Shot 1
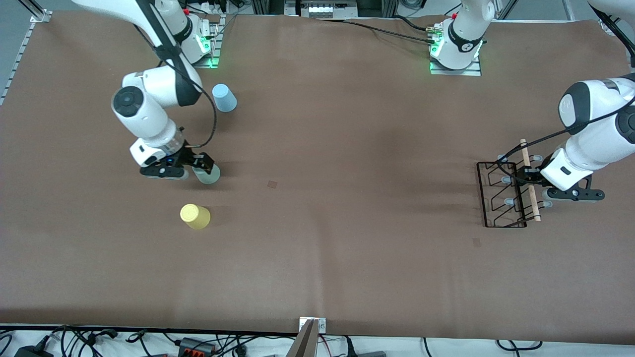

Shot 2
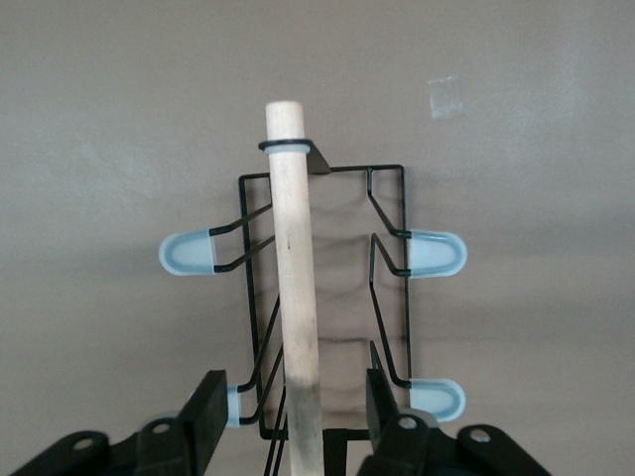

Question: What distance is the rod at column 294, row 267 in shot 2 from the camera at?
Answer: 14.1cm

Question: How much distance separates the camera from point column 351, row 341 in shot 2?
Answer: 32.6cm

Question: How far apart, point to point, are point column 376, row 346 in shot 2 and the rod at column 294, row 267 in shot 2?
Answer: 20.8cm

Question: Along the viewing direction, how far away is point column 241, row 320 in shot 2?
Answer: 33.2cm

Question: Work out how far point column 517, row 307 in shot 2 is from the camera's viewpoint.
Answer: 31.1cm

